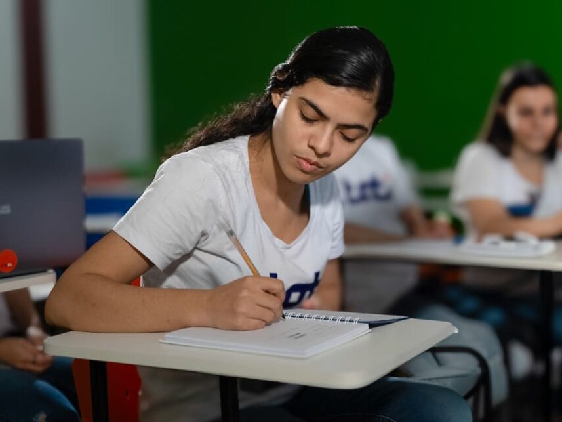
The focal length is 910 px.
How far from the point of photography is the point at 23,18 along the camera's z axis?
17.3ft

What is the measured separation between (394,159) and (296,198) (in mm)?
1619

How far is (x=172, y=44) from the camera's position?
5.93m

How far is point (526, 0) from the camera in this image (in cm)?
497

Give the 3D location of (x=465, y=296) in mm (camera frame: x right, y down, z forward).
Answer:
(580, 267, 2828)

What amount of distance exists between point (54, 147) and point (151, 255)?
16.2 inches

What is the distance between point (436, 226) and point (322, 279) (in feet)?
4.38

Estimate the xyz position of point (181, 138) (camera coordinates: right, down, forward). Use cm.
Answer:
(-22, -16, 199)

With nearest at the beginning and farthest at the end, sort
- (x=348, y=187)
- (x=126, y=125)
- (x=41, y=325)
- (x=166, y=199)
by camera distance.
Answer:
(x=166, y=199) → (x=41, y=325) → (x=348, y=187) → (x=126, y=125)

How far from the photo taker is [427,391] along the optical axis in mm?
1548

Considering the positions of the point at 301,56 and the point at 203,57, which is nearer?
the point at 301,56

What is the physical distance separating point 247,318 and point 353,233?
148 cm

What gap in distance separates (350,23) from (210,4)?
0.99 meters

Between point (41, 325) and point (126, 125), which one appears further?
point (126, 125)

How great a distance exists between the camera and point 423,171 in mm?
5370

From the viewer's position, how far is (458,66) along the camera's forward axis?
17.0 ft

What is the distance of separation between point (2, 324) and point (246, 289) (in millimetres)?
675

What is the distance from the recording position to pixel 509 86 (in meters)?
3.30

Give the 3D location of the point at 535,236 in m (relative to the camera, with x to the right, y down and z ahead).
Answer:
(0.79, 0.08, 2.80)

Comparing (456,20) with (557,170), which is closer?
(557,170)

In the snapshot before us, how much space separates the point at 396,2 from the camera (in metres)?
5.27

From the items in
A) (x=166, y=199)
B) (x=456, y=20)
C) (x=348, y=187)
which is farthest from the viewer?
(x=456, y=20)

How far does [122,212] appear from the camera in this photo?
3.80m
